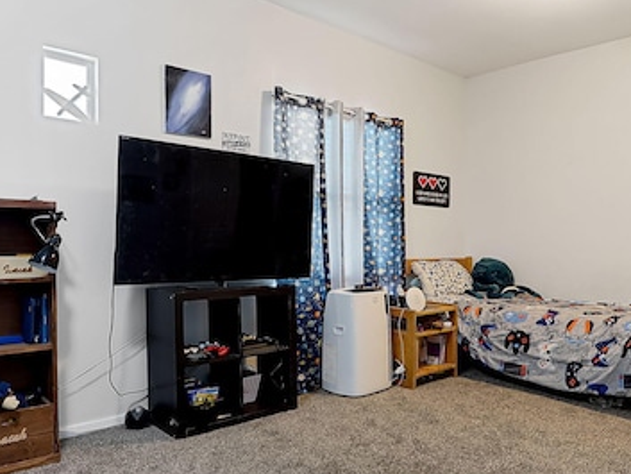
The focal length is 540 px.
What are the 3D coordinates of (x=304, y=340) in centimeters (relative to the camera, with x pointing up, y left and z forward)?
(-70, 5, 366)

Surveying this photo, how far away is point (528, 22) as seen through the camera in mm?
3756

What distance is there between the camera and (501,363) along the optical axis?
3.63 metres

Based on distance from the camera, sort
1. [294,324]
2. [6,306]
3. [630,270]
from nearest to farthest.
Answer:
[6,306]
[294,324]
[630,270]

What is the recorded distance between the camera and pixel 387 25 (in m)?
3.93

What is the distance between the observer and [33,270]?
2.57 meters

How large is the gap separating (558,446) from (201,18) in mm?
3100

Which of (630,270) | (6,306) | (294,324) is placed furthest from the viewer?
(630,270)

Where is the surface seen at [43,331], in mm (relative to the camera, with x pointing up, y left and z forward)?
(-434, 1217, 2603)

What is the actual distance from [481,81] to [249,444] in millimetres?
3859

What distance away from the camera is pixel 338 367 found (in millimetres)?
3547

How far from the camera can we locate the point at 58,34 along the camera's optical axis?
9.43ft

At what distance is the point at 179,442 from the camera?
2.77 m

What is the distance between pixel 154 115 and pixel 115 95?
0.74 ft

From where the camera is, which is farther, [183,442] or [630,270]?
[630,270]

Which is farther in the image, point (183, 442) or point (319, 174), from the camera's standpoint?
point (319, 174)

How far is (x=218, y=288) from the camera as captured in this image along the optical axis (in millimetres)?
2990

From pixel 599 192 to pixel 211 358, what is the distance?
323 cm

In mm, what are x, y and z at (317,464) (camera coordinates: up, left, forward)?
(-1030, -19, 2448)

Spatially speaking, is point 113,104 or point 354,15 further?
point 354,15

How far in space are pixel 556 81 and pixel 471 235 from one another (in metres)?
1.54

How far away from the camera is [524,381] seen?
3.63 meters

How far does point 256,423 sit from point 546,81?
11.8 feet
